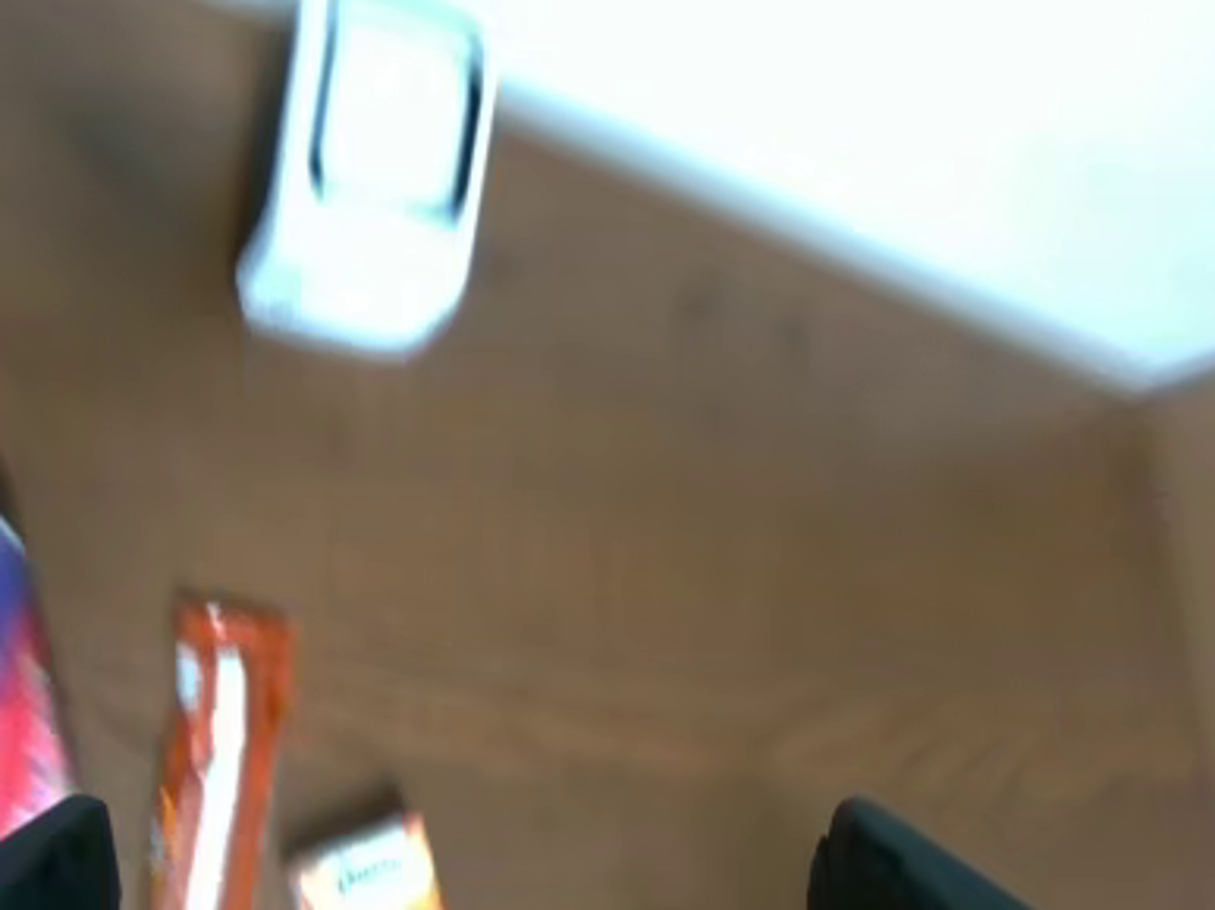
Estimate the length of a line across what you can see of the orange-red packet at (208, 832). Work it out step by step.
True size ≈ 3.7 cm
Endpoints: (156, 826), (262, 839)
Size in the image = √((262 − 156)² + (839 − 826)²) = 107 px
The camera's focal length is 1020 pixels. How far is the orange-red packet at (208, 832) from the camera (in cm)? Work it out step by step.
Distance = focal length × true size / size in the image = 1020 × 3.7 / 107 = 35.3 cm
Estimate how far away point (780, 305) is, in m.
0.633
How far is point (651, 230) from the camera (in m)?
0.588
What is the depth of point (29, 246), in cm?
39.7
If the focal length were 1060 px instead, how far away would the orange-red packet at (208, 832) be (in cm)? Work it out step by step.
Distance = focal length × true size / size in the image = 1060 × 3.7 / 107 = 36.7 cm
